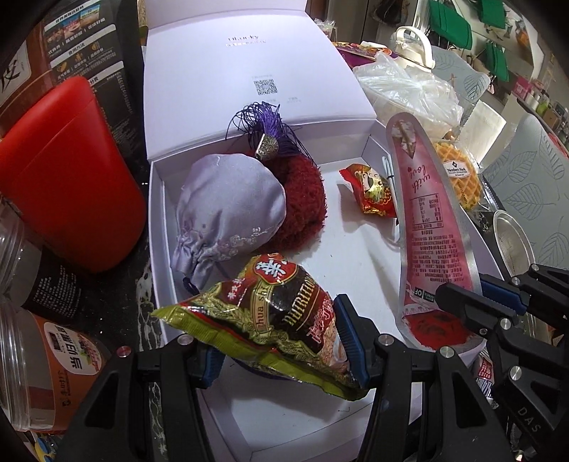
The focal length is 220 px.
1. Give me the depth of the point at (227, 321).
Options: 126 millimeters | 70 millimeters | 38 millimeters | 21 millimeters
70 millimeters
2. quick q: the point at (154, 207) farther from cam than the point at (320, 214)?
Options: No | Yes
No
3. Compared with the point at (244, 353), is the point at (343, 68) closer to the camera?
Options: No | Yes
No
4. What's the camera depth reading for the point at (274, 94)?
Options: 267 millimeters | 164 millimeters
164 millimeters
